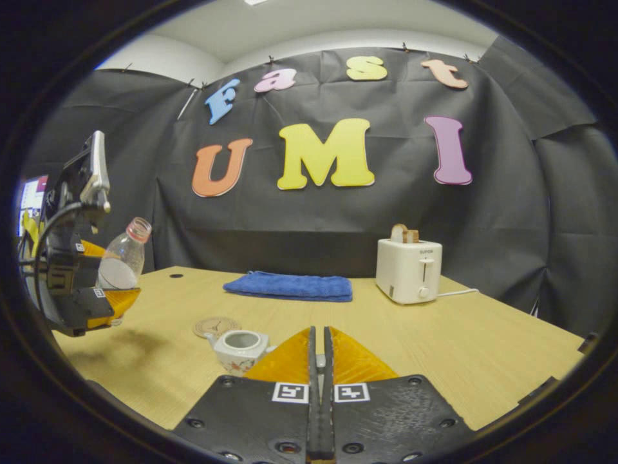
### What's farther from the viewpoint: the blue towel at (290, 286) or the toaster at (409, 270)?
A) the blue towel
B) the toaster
A)

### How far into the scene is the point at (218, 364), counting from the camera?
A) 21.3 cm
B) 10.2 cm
A)

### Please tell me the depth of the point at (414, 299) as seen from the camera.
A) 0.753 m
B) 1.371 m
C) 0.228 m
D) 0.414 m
D)

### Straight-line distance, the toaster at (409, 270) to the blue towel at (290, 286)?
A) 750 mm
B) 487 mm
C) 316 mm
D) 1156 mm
C)

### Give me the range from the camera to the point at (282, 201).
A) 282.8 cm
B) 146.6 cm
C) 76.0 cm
C)

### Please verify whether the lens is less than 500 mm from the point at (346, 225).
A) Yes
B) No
B)

